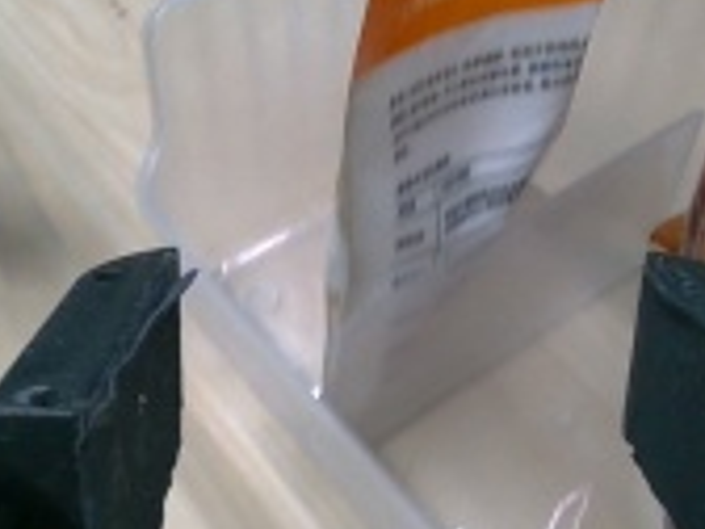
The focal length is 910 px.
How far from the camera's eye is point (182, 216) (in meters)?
0.26

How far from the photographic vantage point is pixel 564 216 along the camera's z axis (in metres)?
0.23

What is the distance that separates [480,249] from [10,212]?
171mm

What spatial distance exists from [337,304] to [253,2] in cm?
8.7

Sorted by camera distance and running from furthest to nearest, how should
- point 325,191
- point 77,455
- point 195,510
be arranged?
point 325,191 → point 195,510 → point 77,455

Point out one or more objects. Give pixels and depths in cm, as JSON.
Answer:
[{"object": "pouch", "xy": [497, 14], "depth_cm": 17.9}]

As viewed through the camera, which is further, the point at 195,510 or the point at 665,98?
the point at 665,98

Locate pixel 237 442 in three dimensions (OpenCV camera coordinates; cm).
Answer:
(-3.2, 4.8, 24.7)

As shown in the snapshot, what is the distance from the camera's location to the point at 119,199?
1.013 ft

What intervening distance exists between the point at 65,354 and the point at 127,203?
24.1 centimetres

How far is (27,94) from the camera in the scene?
34.6cm

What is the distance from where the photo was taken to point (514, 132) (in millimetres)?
199

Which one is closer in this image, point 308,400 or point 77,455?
point 77,455

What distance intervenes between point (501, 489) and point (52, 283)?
0.491 feet

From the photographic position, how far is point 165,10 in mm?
223

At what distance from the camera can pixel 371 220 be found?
0.19 meters

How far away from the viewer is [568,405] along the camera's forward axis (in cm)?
25.5

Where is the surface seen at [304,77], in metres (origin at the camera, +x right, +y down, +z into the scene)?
(-0.014, -0.054, 0.263)
